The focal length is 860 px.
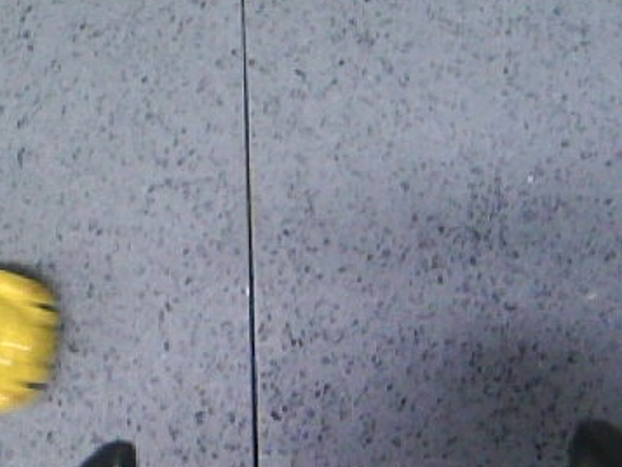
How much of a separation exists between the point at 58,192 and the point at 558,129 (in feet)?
0.560

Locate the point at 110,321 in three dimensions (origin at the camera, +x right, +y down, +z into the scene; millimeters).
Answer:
(-65, 29, 281)

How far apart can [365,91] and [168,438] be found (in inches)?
5.24

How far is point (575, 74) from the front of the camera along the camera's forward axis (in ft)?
0.974

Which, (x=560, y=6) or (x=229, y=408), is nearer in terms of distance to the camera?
(x=229, y=408)

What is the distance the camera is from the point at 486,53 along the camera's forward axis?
11.82 inches

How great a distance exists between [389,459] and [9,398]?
114 millimetres

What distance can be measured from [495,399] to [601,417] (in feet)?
0.110

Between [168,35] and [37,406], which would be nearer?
[37,406]

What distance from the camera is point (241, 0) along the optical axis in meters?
0.310

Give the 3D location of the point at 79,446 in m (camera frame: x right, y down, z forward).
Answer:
(-0.072, 0.067, 0.271)

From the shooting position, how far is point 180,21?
0.308 meters

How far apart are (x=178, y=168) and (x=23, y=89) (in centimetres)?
6.1

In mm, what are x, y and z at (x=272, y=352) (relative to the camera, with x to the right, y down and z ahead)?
(-12, 39, 276)

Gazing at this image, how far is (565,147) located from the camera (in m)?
0.290

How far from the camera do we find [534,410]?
0.267 metres

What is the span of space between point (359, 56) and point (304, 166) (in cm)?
4.5

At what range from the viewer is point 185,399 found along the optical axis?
0.897 feet

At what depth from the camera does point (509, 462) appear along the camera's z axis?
10.38 inches

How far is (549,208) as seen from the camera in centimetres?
28.5
